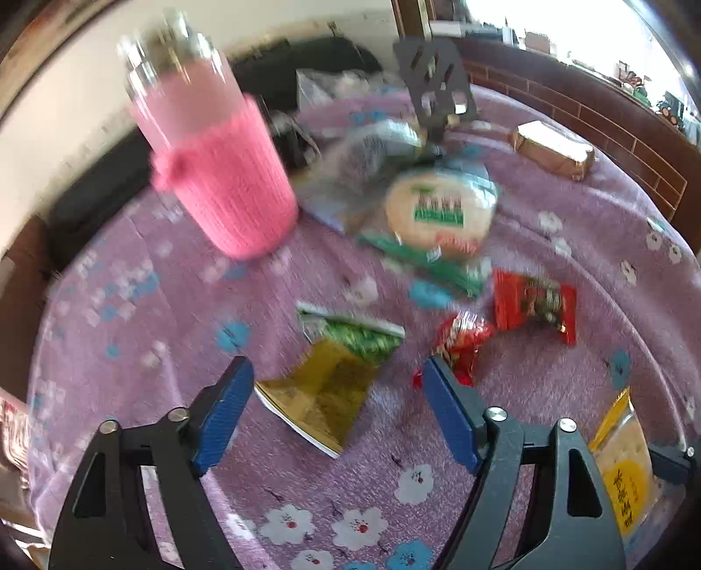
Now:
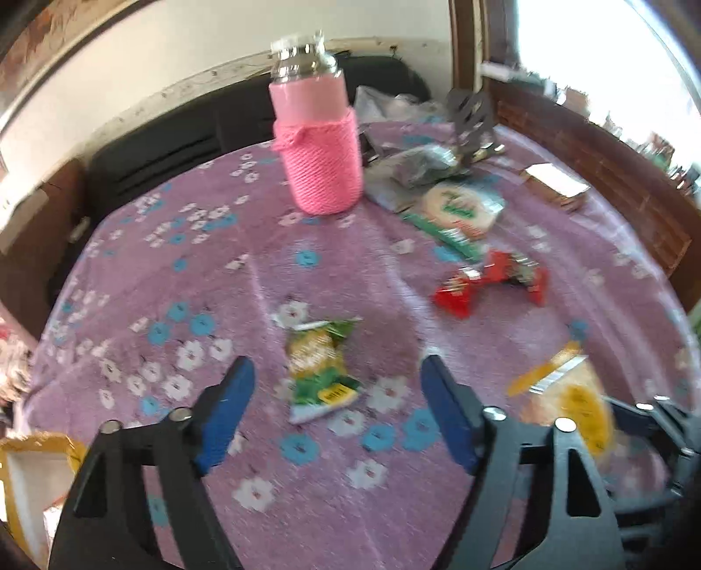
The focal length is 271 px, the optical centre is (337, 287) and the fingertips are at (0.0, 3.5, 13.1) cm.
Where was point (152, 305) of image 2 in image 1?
[98, 407]
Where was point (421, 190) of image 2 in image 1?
[380, 189]
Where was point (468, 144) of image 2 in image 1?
[434, 113]
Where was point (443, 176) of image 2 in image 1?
[407, 162]
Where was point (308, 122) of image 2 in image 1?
[181, 146]
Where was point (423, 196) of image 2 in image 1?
[385, 199]
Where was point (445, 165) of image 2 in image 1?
[407, 148]
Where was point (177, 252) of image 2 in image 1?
[110, 334]
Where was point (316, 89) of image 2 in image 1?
[185, 94]
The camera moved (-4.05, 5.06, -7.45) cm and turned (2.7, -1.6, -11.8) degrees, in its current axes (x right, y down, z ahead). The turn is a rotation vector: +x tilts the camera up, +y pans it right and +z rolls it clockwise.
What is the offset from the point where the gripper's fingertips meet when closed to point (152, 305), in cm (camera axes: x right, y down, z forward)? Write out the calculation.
Match in image 1: (98, 407)
Lens distortion: too large to triangulate
Depth by eye: about 22.9 cm
Right of the camera: about -18.9 cm
Down from the camera: about 1.9 cm
From the fingertips = (right, down, depth) - fingertips = (-18.9, 1.9, 22.9) - (0.0, 3.5, 13.1) = (-18.9, -1.6, 9.8) cm
Would the fingertips close on that exact spot? no
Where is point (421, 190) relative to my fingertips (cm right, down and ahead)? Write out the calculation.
Match in image 1: (380, 189)
Lens distortion: too large to triangulate
Depth by eye: about 27.5 cm
Right of the camera: about 9.3 cm
Down from the camera: about -10.8 cm
From the fingertips = (right, down, depth) - fingertips = (9.3, -10.8, 27.5) - (0.0, 3.5, 13.1) = (9.3, -14.3, 14.4) cm
Would the fingertips close on that exact spot? no
